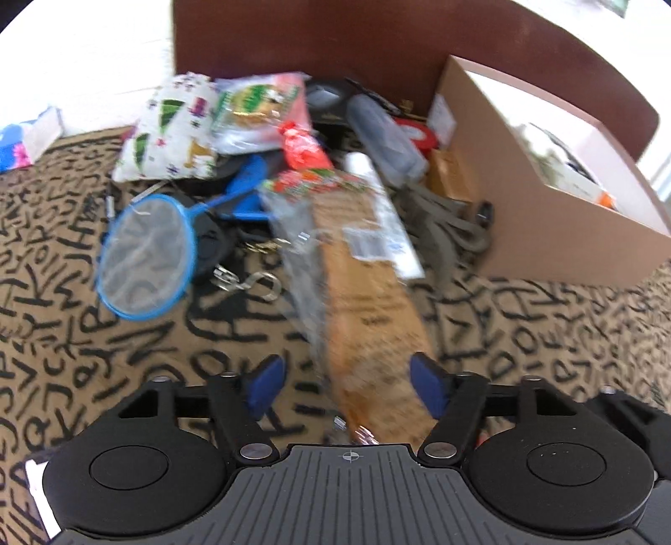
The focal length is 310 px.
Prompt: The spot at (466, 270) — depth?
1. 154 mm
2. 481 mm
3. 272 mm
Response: 3. 272 mm

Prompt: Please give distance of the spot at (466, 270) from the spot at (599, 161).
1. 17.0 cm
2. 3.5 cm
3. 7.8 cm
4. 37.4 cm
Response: 4. 37.4 cm

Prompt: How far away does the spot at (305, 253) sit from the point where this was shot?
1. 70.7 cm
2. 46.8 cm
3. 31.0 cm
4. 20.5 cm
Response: 4. 20.5 cm

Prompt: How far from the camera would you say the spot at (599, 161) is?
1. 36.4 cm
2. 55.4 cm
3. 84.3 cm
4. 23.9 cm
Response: 1. 36.4 cm

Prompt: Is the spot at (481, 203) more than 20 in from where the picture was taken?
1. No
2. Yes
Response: 1. No

